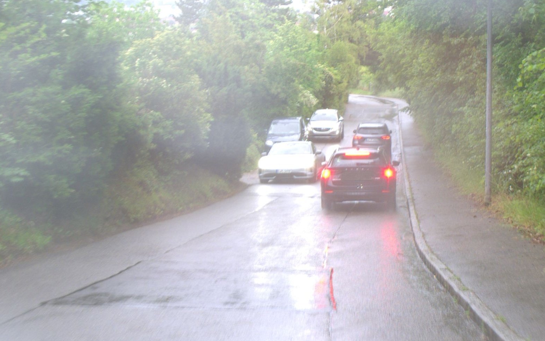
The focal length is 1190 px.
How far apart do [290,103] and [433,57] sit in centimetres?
1597

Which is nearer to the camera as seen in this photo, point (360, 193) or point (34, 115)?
point (34, 115)

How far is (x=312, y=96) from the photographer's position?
6715 cm

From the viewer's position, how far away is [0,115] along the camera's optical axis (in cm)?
1702

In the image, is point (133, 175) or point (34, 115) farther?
point (133, 175)

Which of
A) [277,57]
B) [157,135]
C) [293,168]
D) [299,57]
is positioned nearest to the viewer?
[157,135]

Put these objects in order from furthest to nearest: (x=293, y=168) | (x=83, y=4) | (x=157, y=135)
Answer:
(x=293, y=168) → (x=157, y=135) → (x=83, y=4)

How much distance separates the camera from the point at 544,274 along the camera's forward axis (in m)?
12.5

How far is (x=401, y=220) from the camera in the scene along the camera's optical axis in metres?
23.4

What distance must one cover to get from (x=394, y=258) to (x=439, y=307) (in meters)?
4.76

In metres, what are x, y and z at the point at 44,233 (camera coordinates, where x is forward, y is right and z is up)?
(15.83, -3.02, -0.83)

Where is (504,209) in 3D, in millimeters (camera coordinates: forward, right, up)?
(23416, 4558, -756)

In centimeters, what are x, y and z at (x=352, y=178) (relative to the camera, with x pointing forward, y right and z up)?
(2668, 178, -19)

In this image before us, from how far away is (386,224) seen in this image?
22.4 metres

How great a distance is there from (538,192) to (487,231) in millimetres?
4954

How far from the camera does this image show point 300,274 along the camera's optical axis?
14.0m

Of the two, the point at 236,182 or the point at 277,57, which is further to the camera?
the point at 277,57

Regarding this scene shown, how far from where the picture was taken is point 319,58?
2841 inches

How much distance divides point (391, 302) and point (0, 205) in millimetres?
5684

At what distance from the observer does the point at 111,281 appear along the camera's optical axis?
12.8 metres

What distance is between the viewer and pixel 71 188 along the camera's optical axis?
669 inches

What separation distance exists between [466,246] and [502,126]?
383 inches

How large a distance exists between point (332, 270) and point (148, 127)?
968 cm
